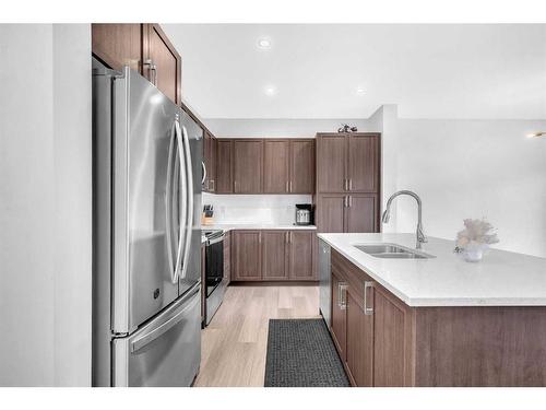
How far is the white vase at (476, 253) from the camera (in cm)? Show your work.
Opposite edges: (462, 251), (486, 251)
True size ≈ 11.8 cm
Apparent size = 486 − 462 = 24 px
Focal length ≈ 300 px
Distance from the camera = focal length × true size ÷ apparent size = 300 × 11.8 ÷ 24 = 147.5 cm
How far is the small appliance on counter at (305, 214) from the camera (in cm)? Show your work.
Opposite edges: (304, 203), (304, 225)
True size ≈ 34.9 cm
Apparent size = 225 − 203 = 22 px
Distance from the camera = focal length × true size ÷ apparent size = 300 × 34.9 ÷ 22 = 475.9 cm
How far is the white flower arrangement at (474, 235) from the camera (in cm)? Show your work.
Opposite edges: (455, 239), (498, 239)
True size ≈ 21.4 cm
Apparent size = 498 − 455 = 43 px
Distance from the camera = focal length × true size ÷ apparent size = 300 × 21.4 ÷ 43 = 149.3 cm
